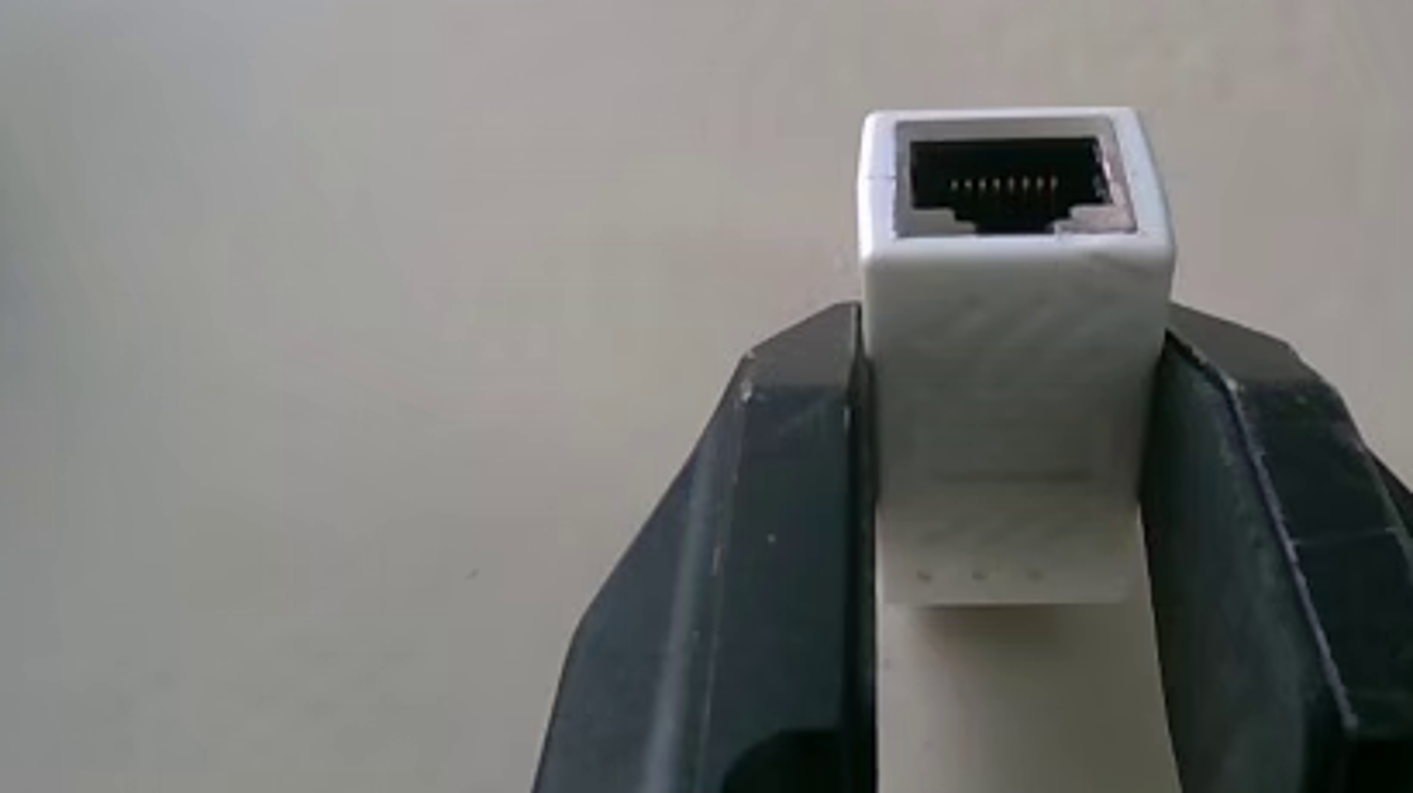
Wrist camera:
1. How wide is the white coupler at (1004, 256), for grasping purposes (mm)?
About 19 mm.
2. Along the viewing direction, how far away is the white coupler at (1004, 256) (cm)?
About 8.4 cm.
